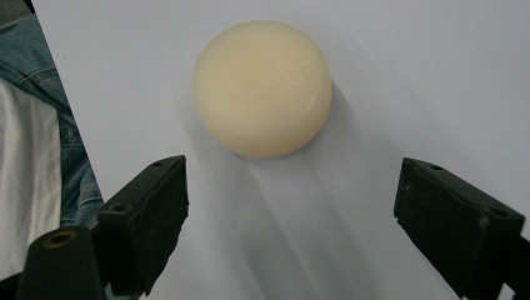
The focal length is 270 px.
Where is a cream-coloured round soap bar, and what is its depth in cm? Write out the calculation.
Pixel: (261, 78)
Opposite edges: (193, 90), (330, 90)
Apparent span = 330 - 193 = 137 px
Physical span ≈ 6.2 cm
Distance = focal length · physical span / apparent span = 270 · 6.2 / 137 = 12.2 cm
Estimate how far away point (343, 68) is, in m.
0.157
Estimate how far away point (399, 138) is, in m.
0.145
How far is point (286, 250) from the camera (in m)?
0.133
